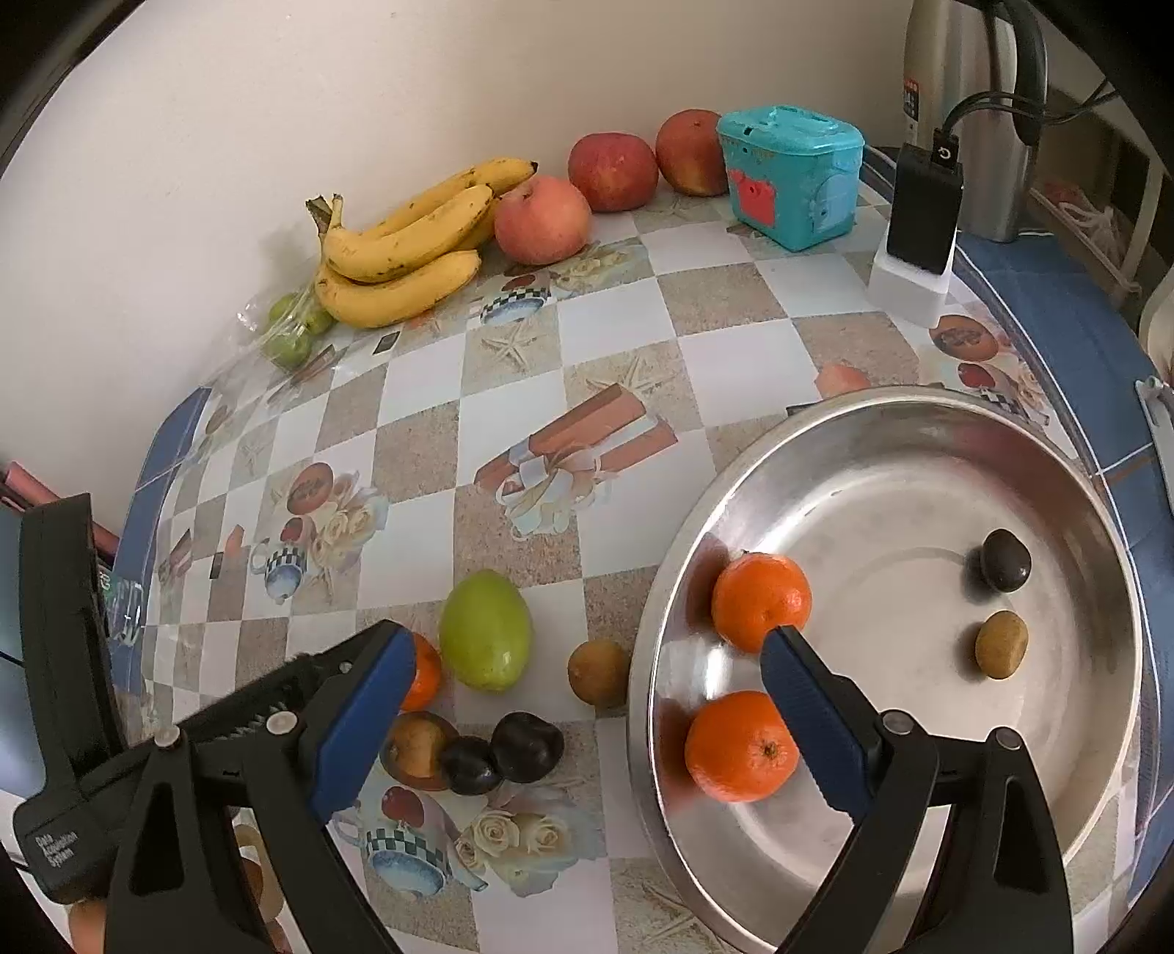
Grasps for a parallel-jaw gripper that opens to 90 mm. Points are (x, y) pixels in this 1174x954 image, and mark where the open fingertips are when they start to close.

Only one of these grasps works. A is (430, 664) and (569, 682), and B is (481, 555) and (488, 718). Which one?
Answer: B

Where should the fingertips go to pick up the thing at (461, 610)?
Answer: [[426, 613], [592, 656]]

